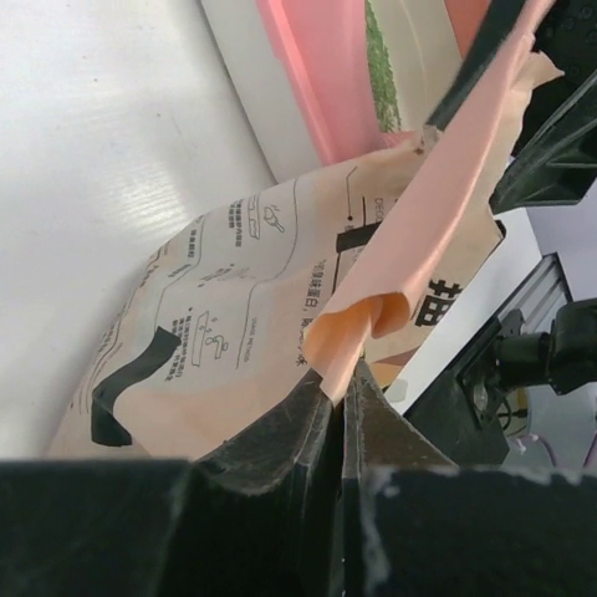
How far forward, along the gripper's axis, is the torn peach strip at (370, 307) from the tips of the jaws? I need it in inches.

0.3

